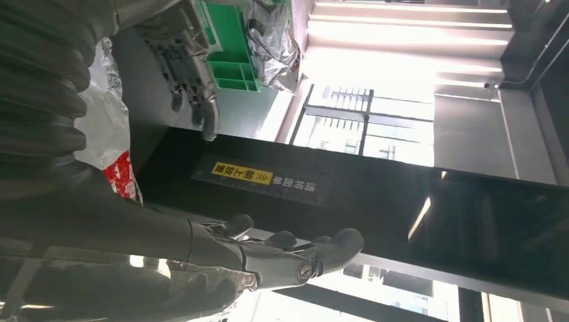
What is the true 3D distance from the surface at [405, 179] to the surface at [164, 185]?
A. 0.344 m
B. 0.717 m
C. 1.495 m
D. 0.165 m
A.
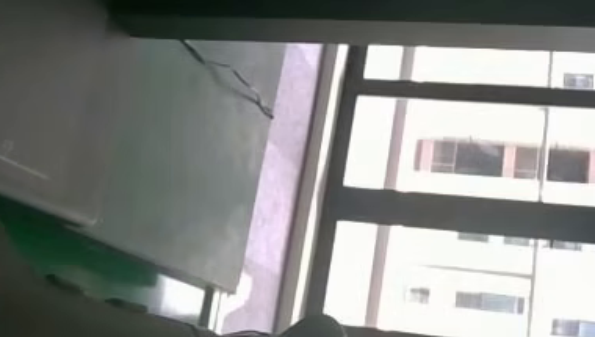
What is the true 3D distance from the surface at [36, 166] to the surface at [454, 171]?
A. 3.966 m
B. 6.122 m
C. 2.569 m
C.
